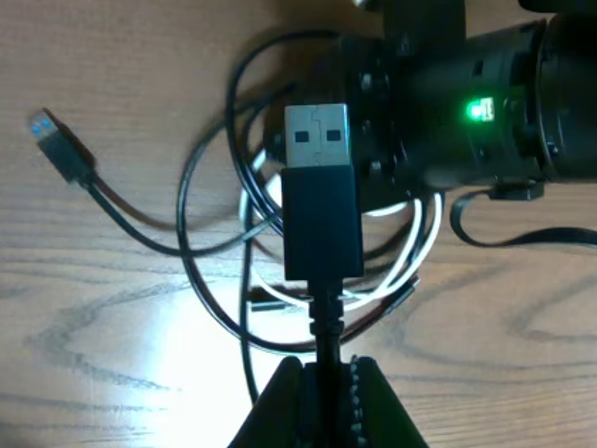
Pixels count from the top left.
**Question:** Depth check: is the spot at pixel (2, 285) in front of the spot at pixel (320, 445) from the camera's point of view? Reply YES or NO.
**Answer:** NO

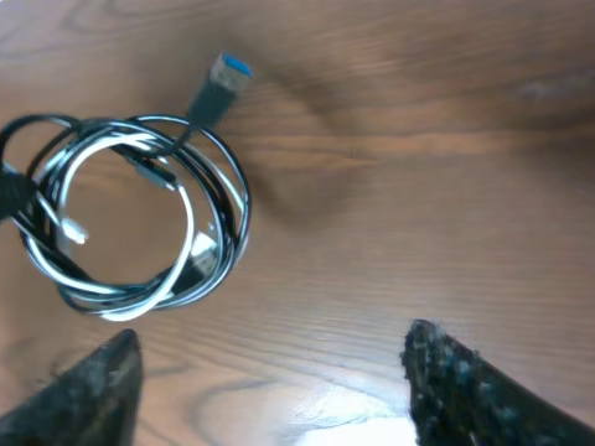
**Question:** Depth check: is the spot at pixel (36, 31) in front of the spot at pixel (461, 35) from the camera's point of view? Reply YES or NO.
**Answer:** NO

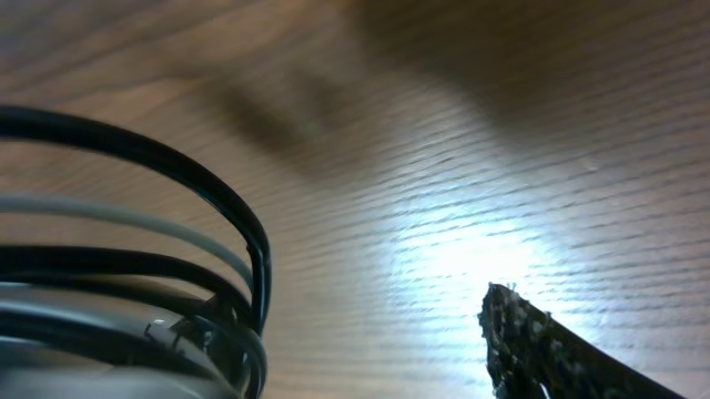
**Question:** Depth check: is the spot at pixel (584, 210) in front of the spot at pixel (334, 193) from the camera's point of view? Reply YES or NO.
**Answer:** YES

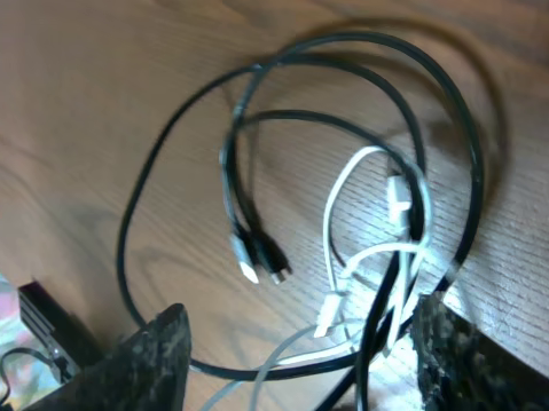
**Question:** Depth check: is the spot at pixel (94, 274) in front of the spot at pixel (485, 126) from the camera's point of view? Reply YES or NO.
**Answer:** NO

